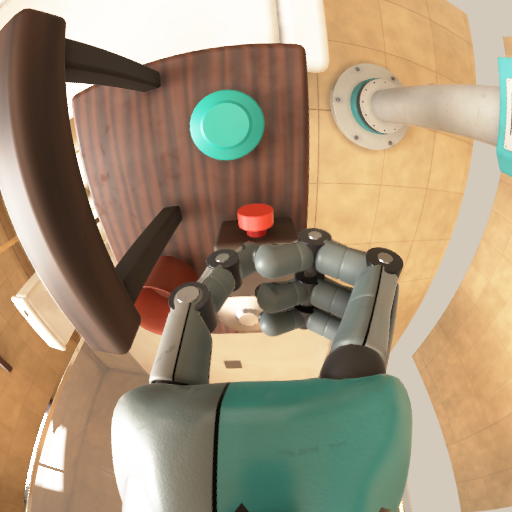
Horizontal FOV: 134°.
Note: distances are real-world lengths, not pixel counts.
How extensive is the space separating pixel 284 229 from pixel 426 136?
1.339m

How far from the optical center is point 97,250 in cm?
13.1

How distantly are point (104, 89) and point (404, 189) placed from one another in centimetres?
147.5

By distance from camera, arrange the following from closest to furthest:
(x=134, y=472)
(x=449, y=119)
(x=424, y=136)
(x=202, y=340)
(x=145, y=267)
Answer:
1. (x=134, y=472)
2. (x=202, y=340)
3. (x=145, y=267)
4. (x=449, y=119)
5. (x=424, y=136)

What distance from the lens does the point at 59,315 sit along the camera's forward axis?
2.636 ft

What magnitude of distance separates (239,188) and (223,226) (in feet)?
0.210

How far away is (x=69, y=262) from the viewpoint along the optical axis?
102mm

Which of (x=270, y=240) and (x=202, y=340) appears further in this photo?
(x=270, y=240)

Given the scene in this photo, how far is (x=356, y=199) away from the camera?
45.50 inches

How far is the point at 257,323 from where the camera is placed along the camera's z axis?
489mm

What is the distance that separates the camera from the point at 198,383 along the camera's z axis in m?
0.058

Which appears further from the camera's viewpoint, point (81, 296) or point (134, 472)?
point (81, 296)

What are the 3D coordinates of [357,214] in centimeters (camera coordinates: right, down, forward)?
(61.2, -25.0, 120.9)

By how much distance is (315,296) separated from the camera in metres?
0.089

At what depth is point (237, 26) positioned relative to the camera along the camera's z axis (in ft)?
1.053

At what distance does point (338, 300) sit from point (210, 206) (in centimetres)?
29.7

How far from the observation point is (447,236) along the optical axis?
1.294 m

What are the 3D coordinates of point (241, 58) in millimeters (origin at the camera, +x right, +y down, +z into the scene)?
(-20, -271, 214)

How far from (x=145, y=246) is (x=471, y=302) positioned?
8.796 feet

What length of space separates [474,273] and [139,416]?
2621 mm

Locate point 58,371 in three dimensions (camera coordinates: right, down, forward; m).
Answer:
(-2.259, 1.321, 1.522)

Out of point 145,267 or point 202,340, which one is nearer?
point 202,340

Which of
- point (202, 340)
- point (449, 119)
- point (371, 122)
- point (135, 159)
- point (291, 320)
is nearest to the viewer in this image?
point (202, 340)
